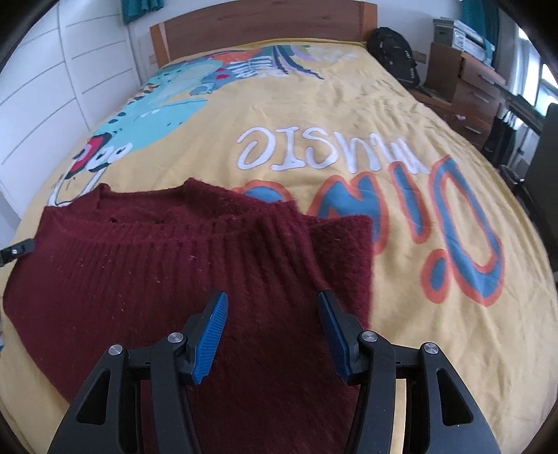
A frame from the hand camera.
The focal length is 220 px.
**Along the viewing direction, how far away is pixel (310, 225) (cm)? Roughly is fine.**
16

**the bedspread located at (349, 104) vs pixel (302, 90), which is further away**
pixel (302, 90)

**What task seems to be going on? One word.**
Folding

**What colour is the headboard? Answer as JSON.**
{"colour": "brown"}

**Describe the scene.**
A dark red knitted garment lies on a bed with a yellowish cover printed with cartoon figures and lettering. Black gripper fingers with blue tips reach in from the bottom, and another gripper is partly visible at the left edge. Behind the bed are a brown headboard, a black bag and a brown cabinet.

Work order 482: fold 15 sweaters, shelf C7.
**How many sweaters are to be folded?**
The work order calls for 15 sweaters to be folded.

